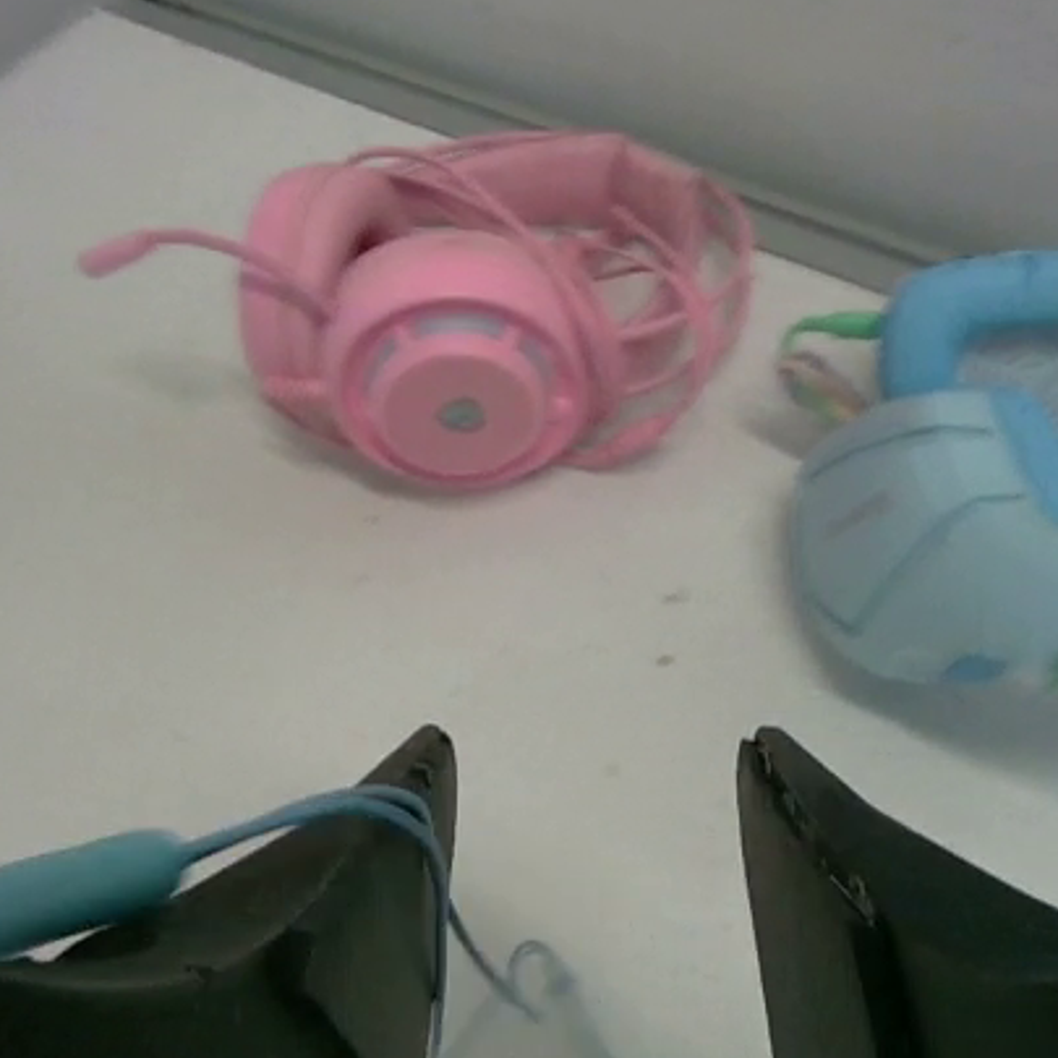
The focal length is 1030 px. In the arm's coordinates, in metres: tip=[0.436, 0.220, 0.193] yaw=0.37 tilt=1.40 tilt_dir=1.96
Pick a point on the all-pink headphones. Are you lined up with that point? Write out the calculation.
All-pink headphones: at (432, 322)
Going straight down, the gripper lands at: (680, 1010)
Gap right in the image ≈ -0.070 m
Gap up in the image ≈ 0.209 m
Image right, in the arm's axes = (cos(yaw), sin(yaw)) = (cos(0.37), sin(0.37)) = (0.932, 0.362)
Image up, in the arm's axes = (-sin(yaw), cos(yaw)) = (-0.362, 0.932)
Move = gap right * image right + gap up * image up = -0.070 * (0.932, 0.362) + 0.209 * (-0.362, 0.932) = (-0.141, 0.169) m
Goal = tip + move = (0.436, 0.220) + (-0.141, 0.169) = (0.295, 0.389) m
Length of the move = sqrt((-0.141)^2 + 0.169^2) = 0.220 m
Lined up (within 0.02 m)? 0.220 >= 0.02, so no
